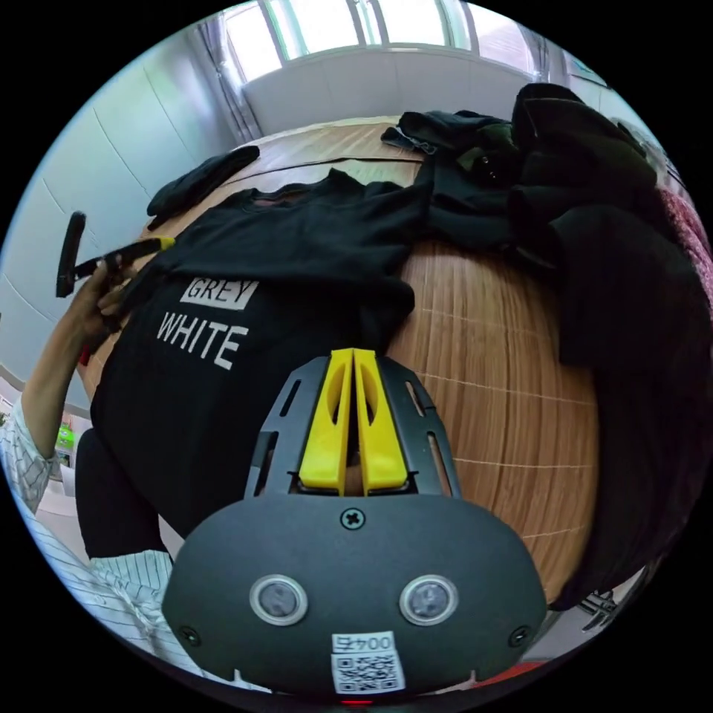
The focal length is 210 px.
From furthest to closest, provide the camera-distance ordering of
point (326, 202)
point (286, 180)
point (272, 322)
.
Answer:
point (286, 180)
point (326, 202)
point (272, 322)

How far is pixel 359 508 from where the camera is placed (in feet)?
0.155

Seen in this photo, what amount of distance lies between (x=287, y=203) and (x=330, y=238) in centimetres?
18.2

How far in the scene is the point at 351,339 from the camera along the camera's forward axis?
8.01 inches

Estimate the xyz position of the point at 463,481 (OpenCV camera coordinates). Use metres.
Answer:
(0.099, 0.110, 0.156)

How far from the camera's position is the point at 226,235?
0.318 metres

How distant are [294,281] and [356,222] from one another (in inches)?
5.18

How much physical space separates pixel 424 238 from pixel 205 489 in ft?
1.405

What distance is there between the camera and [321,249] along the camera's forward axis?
9.67 inches

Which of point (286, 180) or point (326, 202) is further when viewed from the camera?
point (286, 180)

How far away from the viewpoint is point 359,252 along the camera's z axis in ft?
0.720

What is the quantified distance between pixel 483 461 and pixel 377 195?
0.384 m

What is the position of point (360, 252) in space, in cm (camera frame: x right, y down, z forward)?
(0.5, -12.7, 21.9)

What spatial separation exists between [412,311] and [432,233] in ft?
0.452

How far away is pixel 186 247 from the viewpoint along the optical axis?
33.2 centimetres

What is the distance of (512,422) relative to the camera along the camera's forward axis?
16.6 centimetres

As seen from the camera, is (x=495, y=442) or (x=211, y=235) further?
(x=211, y=235)

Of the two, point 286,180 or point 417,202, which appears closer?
point 417,202

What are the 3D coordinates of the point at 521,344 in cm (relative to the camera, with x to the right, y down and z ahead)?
(18.9, -2.0, 19.1)

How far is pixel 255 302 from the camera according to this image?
243 millimetres

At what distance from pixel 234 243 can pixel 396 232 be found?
0.287 meters

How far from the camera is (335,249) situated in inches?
9.29

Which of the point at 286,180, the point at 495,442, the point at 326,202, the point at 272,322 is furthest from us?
the point at 286,180
